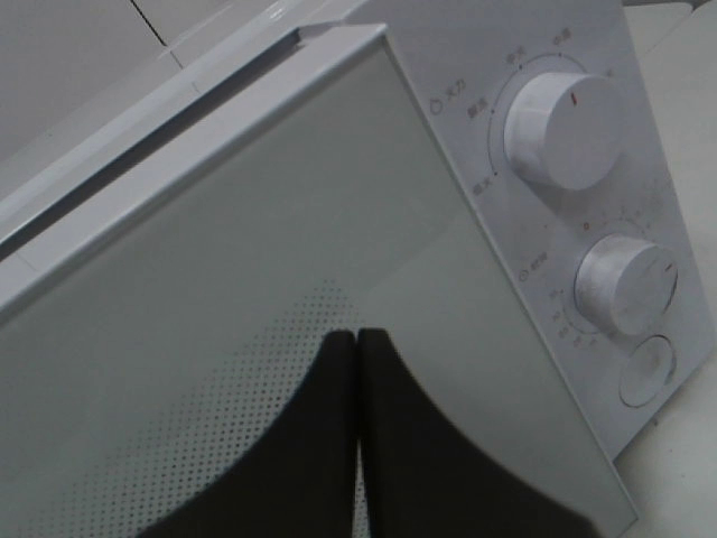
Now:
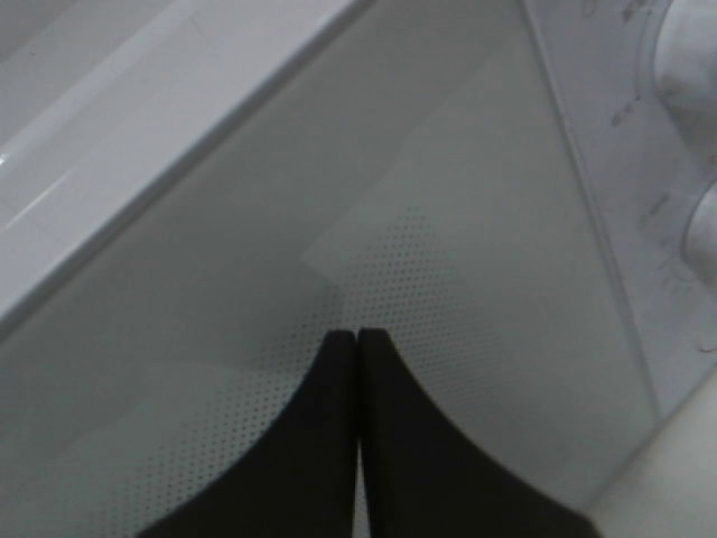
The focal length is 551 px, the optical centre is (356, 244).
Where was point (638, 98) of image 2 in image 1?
[495, 174]
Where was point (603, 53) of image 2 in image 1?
[455, 140]
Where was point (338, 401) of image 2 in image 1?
on the gripper
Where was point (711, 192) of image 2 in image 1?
[592, 253]
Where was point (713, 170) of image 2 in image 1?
[589, 235]
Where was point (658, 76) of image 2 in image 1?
[509, 158]
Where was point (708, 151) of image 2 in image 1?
[579, 219]
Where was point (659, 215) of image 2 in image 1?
[541, 271]
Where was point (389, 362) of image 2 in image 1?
on the gripper
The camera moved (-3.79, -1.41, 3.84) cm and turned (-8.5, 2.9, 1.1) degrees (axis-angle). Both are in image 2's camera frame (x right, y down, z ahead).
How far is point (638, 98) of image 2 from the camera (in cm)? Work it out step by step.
Same point in image 1: (495, 174)
Lens distortion: small
Without the rotation = (495, 174) rotated by (8.5, -2.9, -1.1) degrees = (467, 88)
Parallax in x = 467 - 638 = -171 px
Pixels from centre = 467 - 356 = 111 px
Depth = (focal length * move right - pixels from centre * move ahead) / parallax = (551 * (-3.79) - 111 * 3.84) / (-171) = (-2088.29 - 426.24) / (-171) = -2514.53 / (-171) = 14.7 cm
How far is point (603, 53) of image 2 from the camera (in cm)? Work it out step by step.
Same point in image 1: (455, 140)
Lens distortion: small
Without the rotation = (455, 140) rotated by (8.5, -2.9, -1.1) degrees = (427, 52)
Parallax in x = 427 - 603 = -176 px
Pixels from centre = 427 - 356 = 71 px
Depth = (focal length * move right - pixels from centre * move ahead) / parallax = (551 * (-3.79) - 71 * 3.84) / (-176) = (-2088.29 - 272.64) / (-176) = -2360.93 / (-176) = 13.4 cm
